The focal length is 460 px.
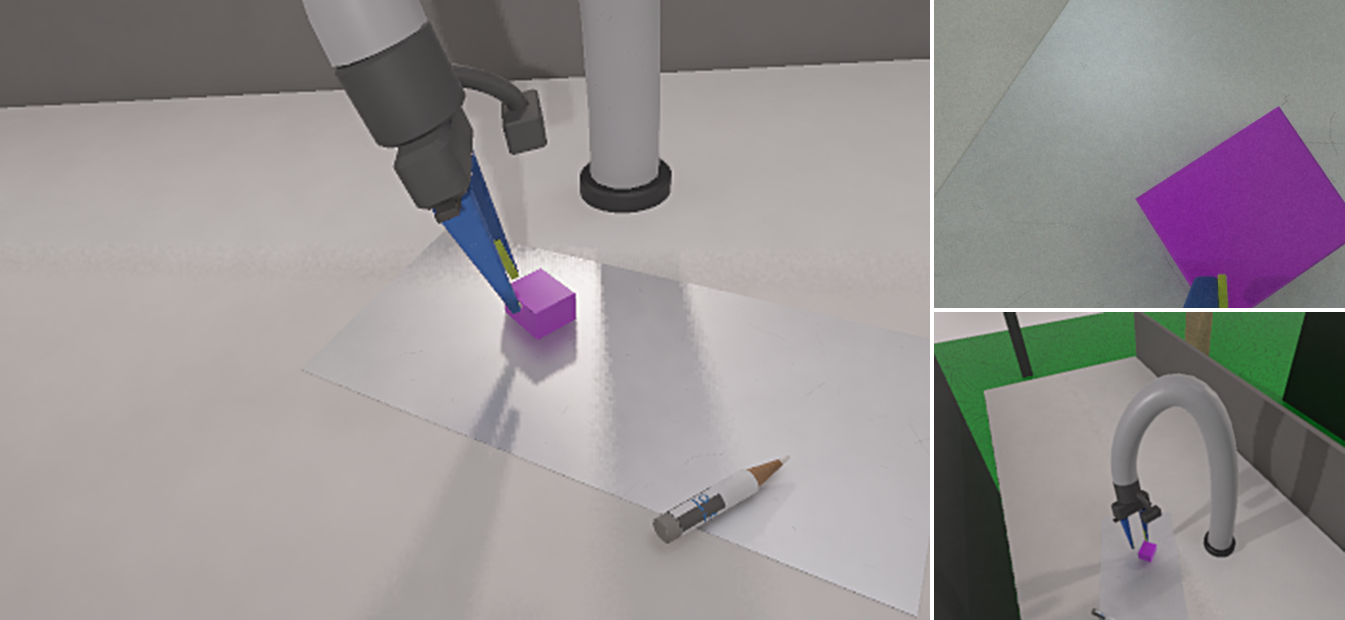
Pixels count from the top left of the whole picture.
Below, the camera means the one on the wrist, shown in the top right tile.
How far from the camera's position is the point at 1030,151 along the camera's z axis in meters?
0.154

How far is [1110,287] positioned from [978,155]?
0.196 feet

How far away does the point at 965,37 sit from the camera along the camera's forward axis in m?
0.161

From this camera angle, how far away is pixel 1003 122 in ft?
0.512

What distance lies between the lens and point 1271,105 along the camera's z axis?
0.148 meters

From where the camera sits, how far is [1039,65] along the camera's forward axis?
0.157m

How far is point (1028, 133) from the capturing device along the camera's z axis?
155mm

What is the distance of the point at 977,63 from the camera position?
0.524 ft

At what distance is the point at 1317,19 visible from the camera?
14.9cm

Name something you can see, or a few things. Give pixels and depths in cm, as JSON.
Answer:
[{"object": "block", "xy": [1250, 212], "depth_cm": 11.8}]

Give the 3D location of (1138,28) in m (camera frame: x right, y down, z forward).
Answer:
(0.000, -0.042, 0.155)

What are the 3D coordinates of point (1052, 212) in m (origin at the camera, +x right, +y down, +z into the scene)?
(-0.027, 0.018, 0.151)
